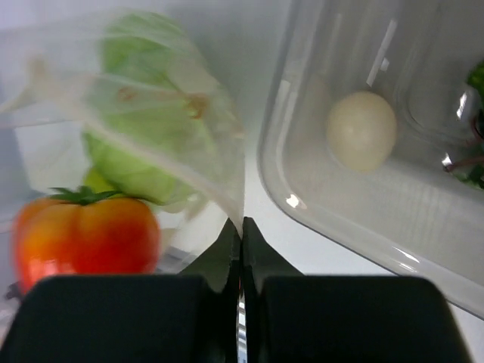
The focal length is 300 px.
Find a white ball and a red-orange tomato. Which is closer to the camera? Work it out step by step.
White ball: pixel (361, 120), depth ≈ 20.4 cm
Red-orange tomato: pixel (108, 236), depth ≈ 16.6 cm
Comparison: 16.6 < 20.4
Closer to the camera: red-orange tomato
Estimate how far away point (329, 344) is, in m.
0.03
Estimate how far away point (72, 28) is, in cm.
39.6
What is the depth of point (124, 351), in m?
0.03
